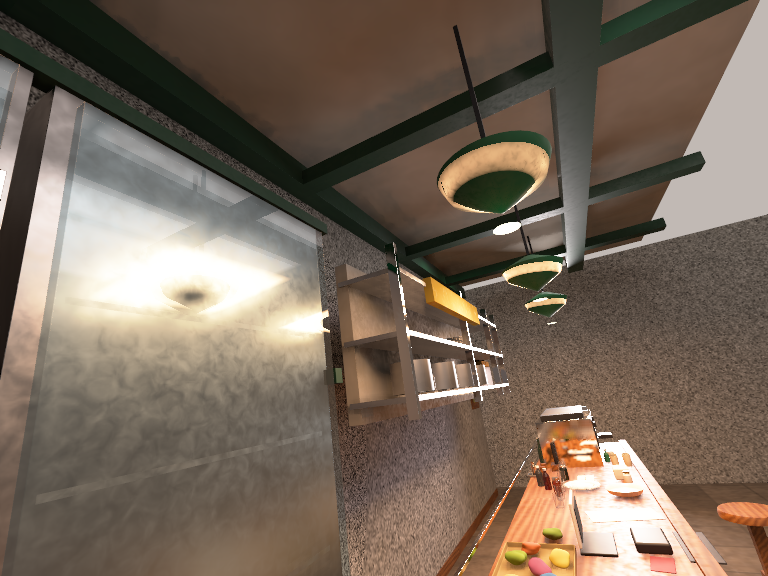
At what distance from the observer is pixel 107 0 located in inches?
74.62

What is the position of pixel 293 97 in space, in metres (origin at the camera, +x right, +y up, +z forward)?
(-0.668, 1.406, 2.630)

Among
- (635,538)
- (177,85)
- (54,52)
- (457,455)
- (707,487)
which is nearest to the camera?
(54,52)

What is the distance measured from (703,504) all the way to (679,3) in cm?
628.5

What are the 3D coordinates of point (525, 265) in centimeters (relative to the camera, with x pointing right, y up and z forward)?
(117.8, 18.7, 296.7)

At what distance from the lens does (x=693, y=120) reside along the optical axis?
3.480m

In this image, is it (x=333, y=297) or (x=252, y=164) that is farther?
(x=333, y=297)

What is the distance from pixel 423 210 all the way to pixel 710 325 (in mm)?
5779

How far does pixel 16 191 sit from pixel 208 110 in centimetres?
152.3

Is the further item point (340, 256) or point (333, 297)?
point (340, 256)

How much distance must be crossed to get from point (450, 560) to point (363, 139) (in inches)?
187.74

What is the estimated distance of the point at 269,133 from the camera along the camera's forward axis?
293.6 cm

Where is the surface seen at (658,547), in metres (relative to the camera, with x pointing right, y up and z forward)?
(1.413, -1.336, 1.835)

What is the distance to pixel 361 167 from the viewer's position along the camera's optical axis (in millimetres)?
2987

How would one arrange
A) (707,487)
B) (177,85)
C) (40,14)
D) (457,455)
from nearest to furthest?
1. (40,14)
2. (177,85)
3. (457,455)
4. (707,487)

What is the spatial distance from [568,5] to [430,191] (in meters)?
2.271

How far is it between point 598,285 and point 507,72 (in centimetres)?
609.7

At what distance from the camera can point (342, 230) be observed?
3920 mm

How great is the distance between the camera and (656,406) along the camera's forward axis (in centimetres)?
638.5

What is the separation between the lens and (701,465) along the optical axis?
19.536 ft

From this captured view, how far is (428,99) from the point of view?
2.811 m

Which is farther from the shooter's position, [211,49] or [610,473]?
[610,473]

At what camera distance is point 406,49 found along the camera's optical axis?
2382mm
